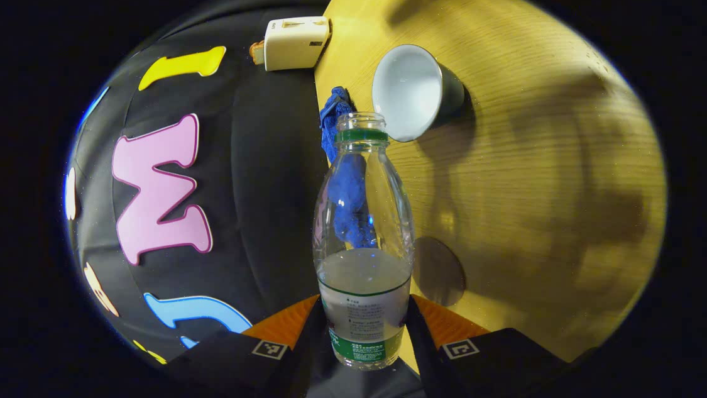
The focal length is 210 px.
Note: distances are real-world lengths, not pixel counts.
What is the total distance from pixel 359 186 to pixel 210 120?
512 millimetres

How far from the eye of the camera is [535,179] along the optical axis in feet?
0.283

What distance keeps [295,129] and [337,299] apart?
515 millimetres

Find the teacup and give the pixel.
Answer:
(414,92)

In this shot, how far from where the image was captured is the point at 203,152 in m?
0.371

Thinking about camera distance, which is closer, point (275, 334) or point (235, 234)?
point (275, 334)

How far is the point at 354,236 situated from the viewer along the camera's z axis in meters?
0.090

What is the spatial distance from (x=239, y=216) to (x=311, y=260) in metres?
0.226

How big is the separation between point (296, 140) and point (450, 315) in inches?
20.84

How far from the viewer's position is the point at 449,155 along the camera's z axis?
0.507 feet

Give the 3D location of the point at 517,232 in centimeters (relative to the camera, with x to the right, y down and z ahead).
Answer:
(11.1, 2.5, 10.3)

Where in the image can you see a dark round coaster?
(438, 271)

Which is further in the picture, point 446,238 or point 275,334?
point 446,238

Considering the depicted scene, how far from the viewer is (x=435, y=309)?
3.93 inches

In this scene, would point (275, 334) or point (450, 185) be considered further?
point (450, 185)

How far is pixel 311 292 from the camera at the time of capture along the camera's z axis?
49.7 cm

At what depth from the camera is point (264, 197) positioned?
1.488 feet

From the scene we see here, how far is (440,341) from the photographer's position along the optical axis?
0.065m

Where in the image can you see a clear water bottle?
(363, 227)

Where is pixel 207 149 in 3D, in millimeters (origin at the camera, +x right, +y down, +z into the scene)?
(-350, -137, 376)

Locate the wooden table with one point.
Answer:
(555, 164)
